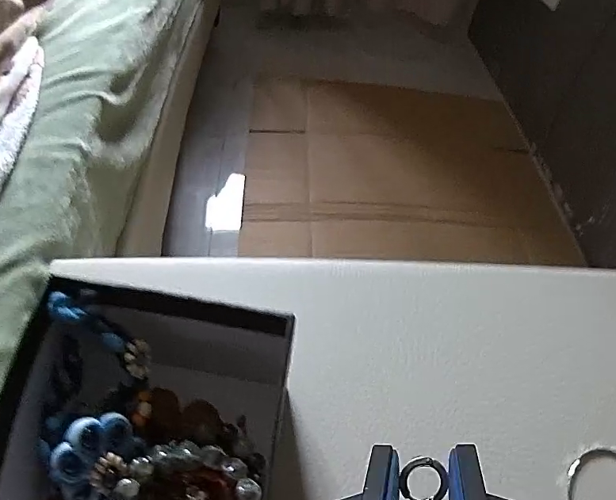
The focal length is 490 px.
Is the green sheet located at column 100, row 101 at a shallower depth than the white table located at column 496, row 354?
Nope.
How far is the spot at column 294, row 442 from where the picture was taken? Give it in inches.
It's roughly 7.9 inches from the lens.
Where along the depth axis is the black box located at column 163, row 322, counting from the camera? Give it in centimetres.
18.4 centimetres, roughly.
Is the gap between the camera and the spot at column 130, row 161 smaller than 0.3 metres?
Nope.
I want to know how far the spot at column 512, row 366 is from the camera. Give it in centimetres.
23.0 centimetres from the camera.
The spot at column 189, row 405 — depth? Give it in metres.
Somewhere near 0.188 metres.
